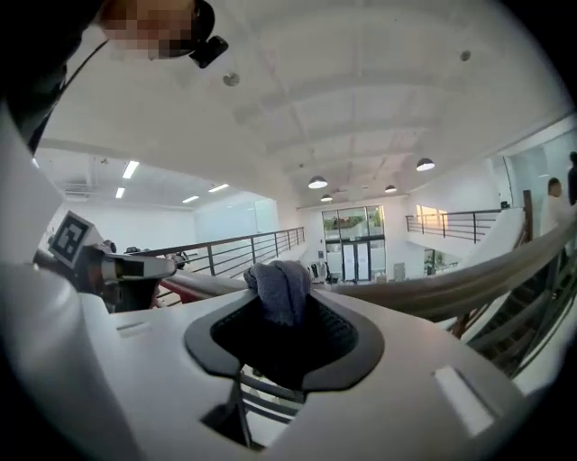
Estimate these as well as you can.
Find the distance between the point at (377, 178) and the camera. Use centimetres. 573.9 centimetres.
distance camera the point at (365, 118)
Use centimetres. 256.4 centimetres.
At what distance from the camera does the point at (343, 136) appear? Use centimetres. 310.3 centimetres.
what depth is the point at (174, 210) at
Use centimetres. 561.2 centimetres.
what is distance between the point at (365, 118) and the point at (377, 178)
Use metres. 4.004 metres.
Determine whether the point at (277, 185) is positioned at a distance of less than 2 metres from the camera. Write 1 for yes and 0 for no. 0
